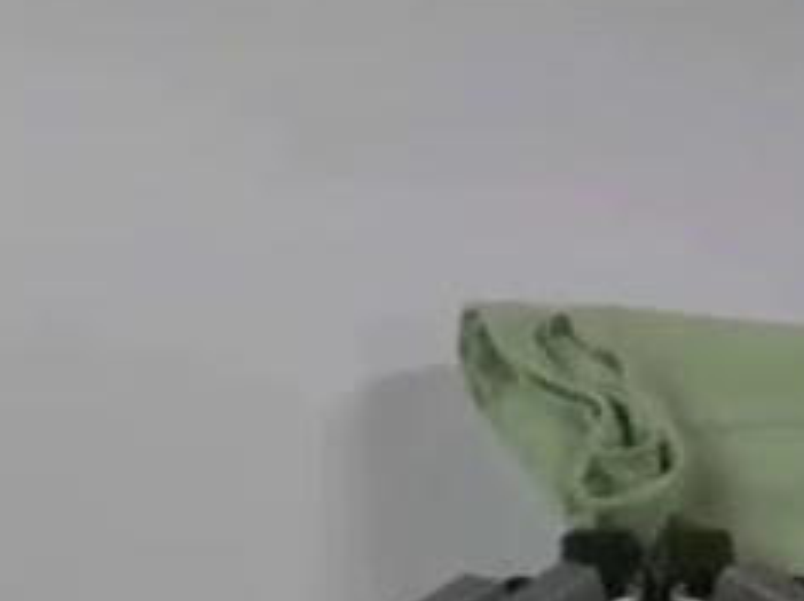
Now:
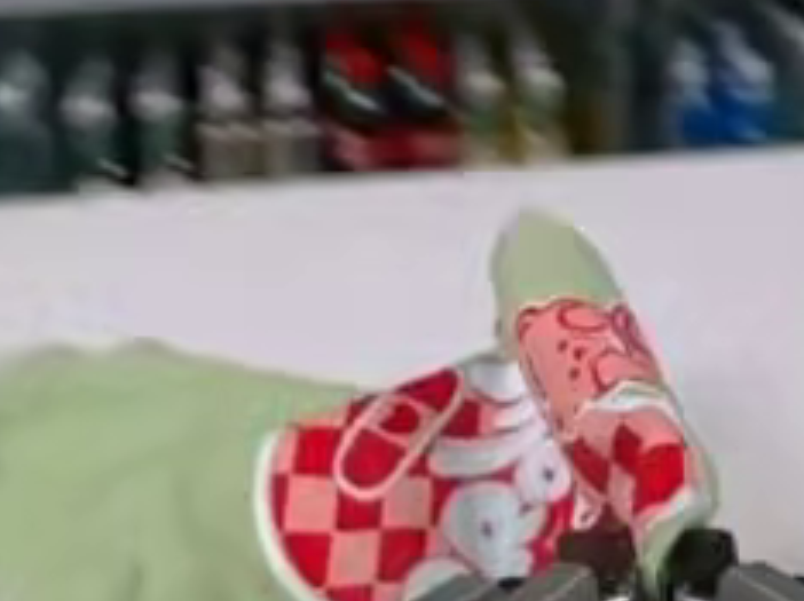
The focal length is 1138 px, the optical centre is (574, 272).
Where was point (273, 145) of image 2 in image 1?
out of view
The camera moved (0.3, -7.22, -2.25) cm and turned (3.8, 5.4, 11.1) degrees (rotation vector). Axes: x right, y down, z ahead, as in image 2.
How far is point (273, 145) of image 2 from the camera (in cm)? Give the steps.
In image 1: out of view, so can't triangulate
Depth ≈ 128.1 cm
